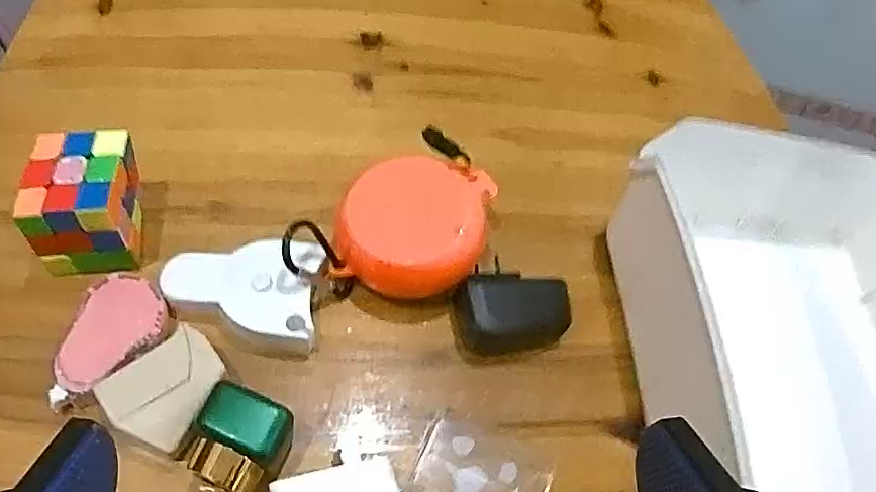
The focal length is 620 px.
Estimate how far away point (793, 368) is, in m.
0.32
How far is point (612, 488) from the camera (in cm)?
28.0
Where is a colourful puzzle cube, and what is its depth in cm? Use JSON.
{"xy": [82, 203], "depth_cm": 27.4}
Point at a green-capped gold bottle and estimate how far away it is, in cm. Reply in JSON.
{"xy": [238, 440], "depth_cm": 24.2}
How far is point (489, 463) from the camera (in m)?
0.28
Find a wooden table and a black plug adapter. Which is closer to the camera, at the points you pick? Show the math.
Wooden table: at (329, 57), depth: about 43.0 cm
Black plug adapter: at (509, 314), depth: about 30.2 cm
Depths: 30.2 < 43.0
Closer: black plug adapter
